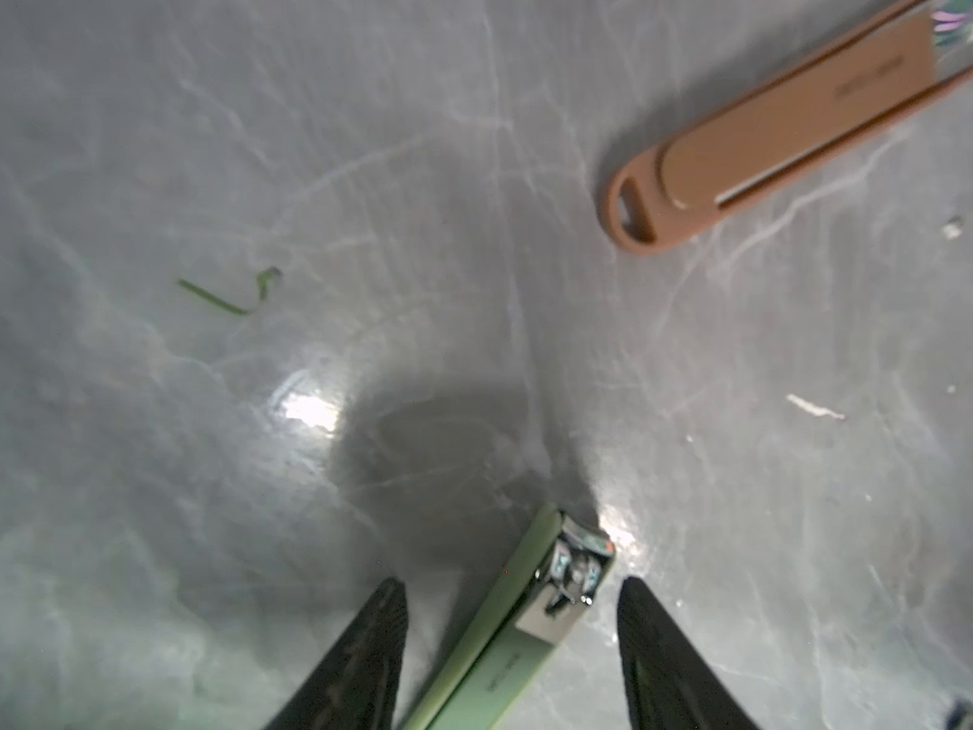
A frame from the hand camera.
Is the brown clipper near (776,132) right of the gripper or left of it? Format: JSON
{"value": "right"}
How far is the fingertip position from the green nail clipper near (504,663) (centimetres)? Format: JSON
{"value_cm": 1.8}
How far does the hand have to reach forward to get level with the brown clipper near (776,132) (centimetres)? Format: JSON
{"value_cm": 2.9}
